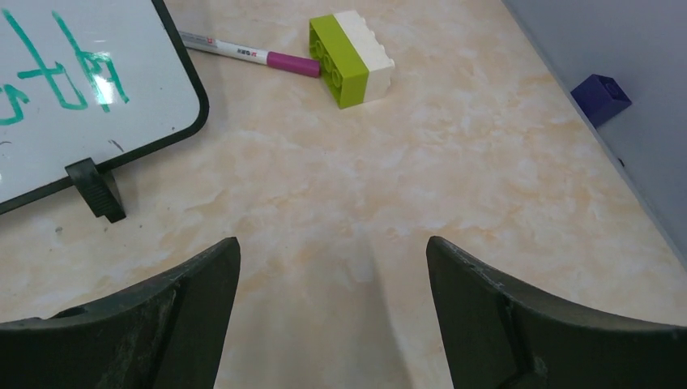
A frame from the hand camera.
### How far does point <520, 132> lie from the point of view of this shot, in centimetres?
Approx. 27.0 cm.

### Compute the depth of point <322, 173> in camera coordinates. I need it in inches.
Approx. 9.3 in.

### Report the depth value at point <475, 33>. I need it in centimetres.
Approx. 32.3 cm.

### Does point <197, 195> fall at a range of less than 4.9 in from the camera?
No.

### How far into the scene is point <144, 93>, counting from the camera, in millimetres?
Approx. 204 mm.

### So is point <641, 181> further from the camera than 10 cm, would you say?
Yes.

